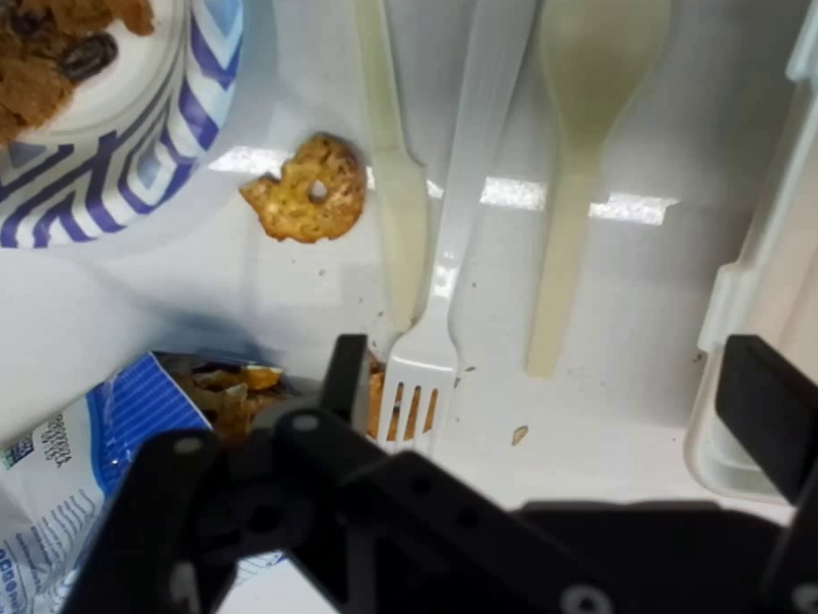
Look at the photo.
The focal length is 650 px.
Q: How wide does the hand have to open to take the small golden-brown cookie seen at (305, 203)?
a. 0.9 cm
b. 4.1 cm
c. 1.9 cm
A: b
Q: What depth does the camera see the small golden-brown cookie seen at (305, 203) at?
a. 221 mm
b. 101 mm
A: a
